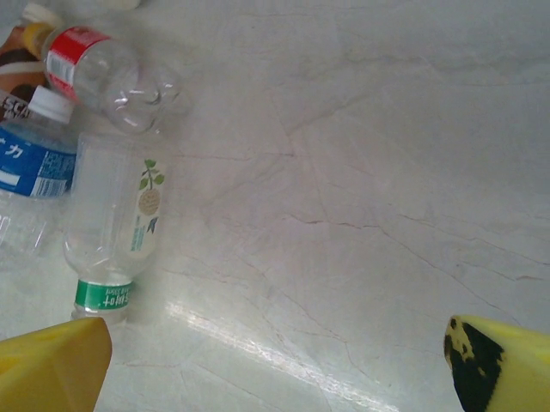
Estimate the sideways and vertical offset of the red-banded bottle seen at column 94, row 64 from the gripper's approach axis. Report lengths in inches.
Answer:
5.3 inches to the left, 2.3 inches up.
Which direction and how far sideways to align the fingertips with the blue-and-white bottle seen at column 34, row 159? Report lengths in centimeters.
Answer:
19.5 centimeters to the left.
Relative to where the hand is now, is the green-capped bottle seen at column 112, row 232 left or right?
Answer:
Left.
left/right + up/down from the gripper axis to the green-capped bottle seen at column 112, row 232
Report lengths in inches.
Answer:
4.6 inches to the left, 2.0 inches down.
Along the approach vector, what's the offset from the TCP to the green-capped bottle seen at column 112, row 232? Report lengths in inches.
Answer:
5.6 inches.
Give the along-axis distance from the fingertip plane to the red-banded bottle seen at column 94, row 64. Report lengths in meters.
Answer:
0.203 meters.
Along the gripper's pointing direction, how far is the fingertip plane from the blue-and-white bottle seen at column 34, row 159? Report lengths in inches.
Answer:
7.6 inches.
